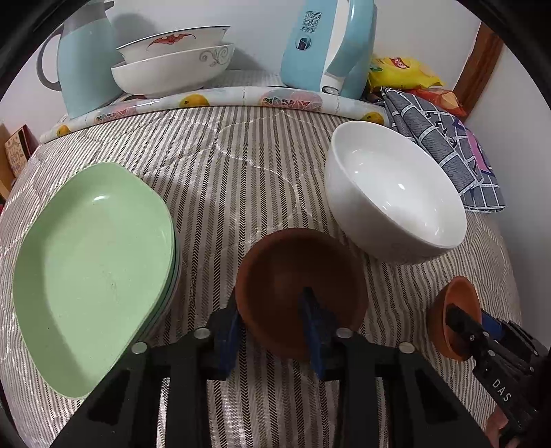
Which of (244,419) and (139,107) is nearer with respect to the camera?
(244,419)

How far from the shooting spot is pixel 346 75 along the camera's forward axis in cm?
21.5

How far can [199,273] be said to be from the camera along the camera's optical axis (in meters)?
0.131

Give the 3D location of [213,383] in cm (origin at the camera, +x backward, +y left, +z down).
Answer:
(-10.0, 3.5, 8.4)

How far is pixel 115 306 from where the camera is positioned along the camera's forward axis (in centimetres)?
10.2

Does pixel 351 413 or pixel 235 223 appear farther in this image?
pixel 235 223

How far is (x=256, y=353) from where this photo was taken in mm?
113

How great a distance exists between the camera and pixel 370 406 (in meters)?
0.040

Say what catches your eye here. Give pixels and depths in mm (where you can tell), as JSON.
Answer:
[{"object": "dark brown round clay bowl", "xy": [295, 275], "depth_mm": 121}, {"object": "light blue thermos jug", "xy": [86, 62]}]

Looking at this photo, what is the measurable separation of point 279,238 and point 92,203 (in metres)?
0.151

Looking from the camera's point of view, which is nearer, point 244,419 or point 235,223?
point 244,419

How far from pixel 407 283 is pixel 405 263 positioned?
46mm

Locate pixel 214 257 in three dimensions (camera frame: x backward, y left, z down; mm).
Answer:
(-138, 39, 12)

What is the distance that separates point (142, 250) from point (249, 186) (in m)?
0.097

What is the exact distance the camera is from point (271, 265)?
120 millimetres

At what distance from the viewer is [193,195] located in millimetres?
159

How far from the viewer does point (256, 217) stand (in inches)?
6.16

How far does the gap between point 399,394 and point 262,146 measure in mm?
214
